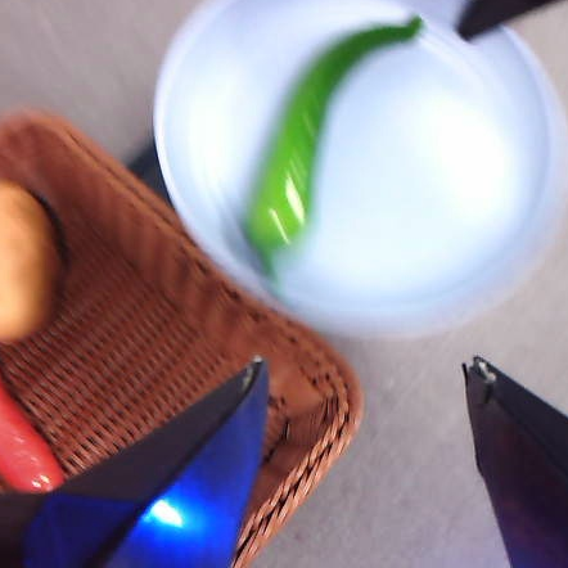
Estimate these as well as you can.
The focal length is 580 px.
Q: Give the along-axis distance from the fingertip plane to the brown wicker basket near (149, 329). Use inches. Answer in a sentence.
A: The brown wicker basket is 8.9 inches ahead.
Q: How far vertically does the green pepper sit from the gripper's forward line, in the gripper's own frame? Use inches. Answer in a sentence.
A: Shift 0.3 inches up to line up.
Q: Along the gripper's pointing direction, how far is the fingertip plane from the yellow-orange potato? Use inches. Tell me briefly.
A: Approximately 8.1 inches.
